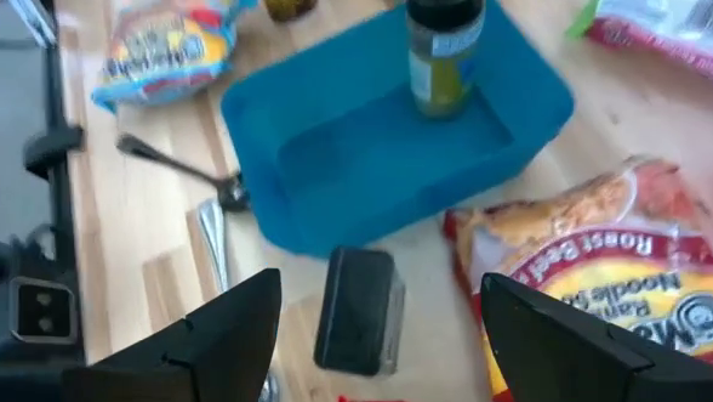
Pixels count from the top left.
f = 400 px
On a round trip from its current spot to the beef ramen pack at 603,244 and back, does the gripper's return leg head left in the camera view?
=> Yes.
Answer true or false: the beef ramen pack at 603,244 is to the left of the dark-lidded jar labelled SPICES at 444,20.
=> False.
